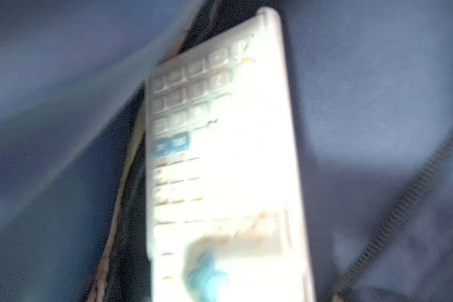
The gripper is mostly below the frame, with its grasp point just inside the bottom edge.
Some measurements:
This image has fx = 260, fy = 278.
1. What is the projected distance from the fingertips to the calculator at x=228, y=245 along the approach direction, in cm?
1.2
